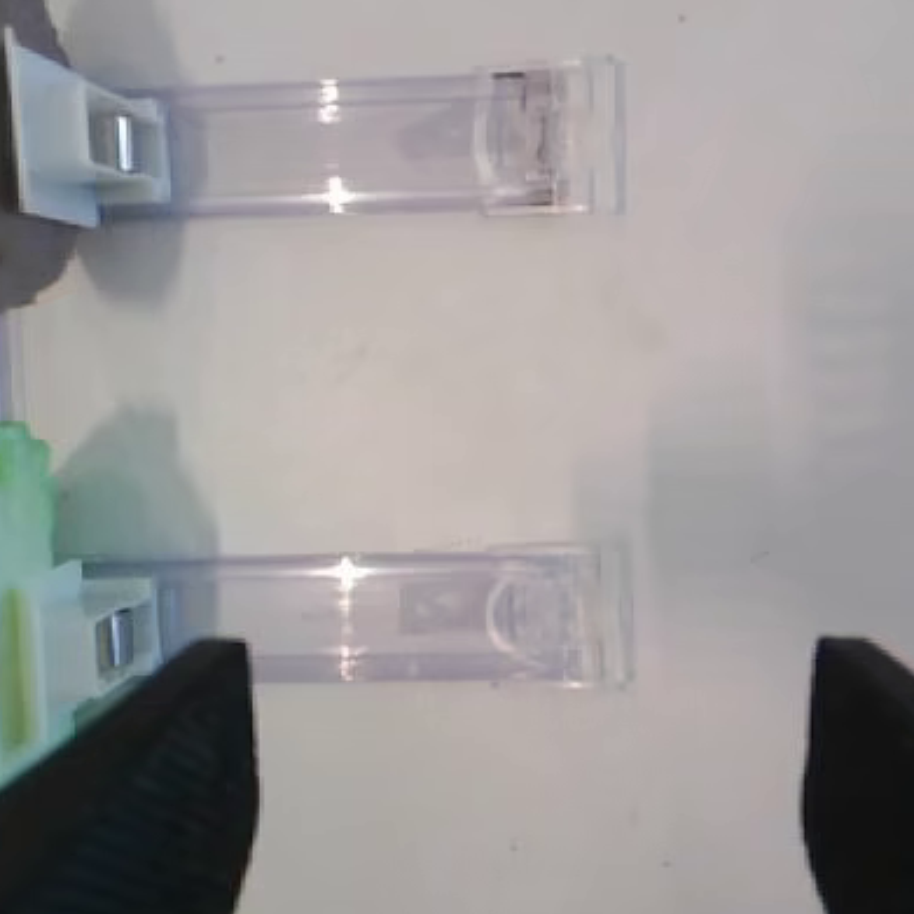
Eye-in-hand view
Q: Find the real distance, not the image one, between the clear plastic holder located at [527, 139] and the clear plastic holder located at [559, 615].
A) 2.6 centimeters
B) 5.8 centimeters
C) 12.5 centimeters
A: C
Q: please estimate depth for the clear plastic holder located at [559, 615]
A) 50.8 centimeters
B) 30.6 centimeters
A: B
